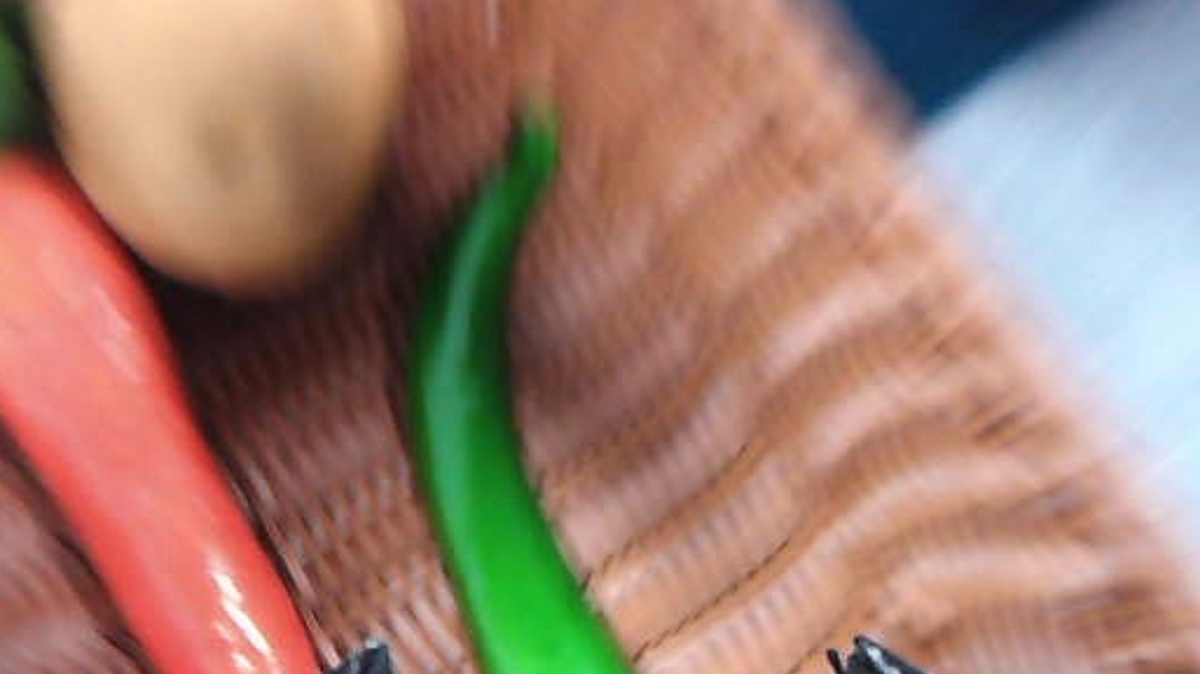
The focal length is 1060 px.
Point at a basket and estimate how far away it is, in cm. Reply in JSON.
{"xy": [803, 436], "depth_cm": 23.6}
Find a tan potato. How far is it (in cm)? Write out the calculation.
Pixel: (221, 38)
Edges: (52, 97), (396, 97)
Size in the image = 396 - 52 = 344 px
Actual size ~ 6.2 cm
Depth = focal length * actual size / size in the image = 1060 * 6.2 / 344 = 19.1 cm
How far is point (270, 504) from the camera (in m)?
0.23
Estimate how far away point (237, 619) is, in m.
0.20
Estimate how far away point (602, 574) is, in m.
0.24
